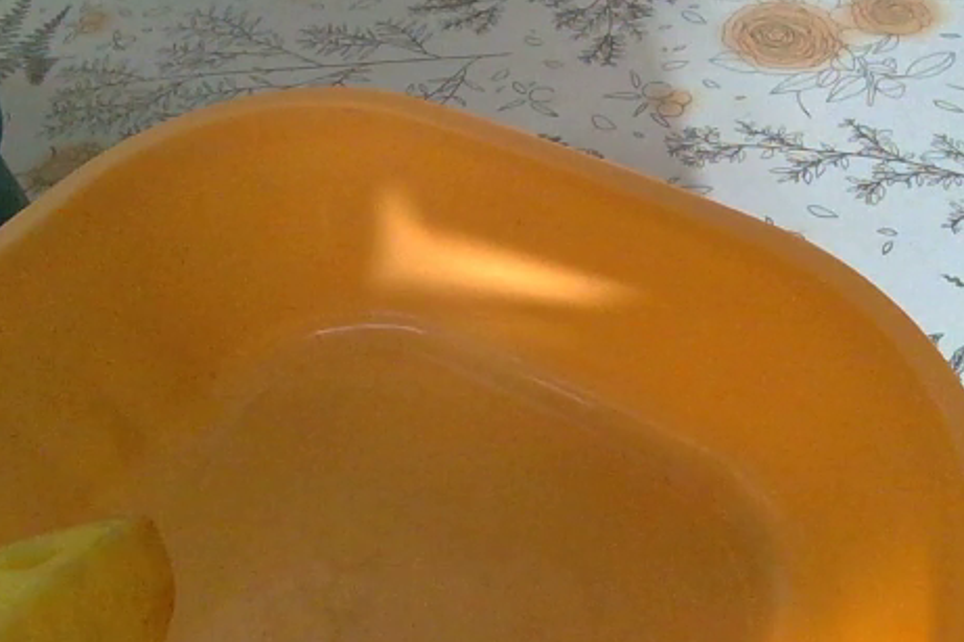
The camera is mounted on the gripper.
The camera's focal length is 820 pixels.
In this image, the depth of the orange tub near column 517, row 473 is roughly 175 mm.
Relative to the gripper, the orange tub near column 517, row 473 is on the left.
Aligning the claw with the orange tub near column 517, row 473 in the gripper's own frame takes 11 mm left and 47 mm down.
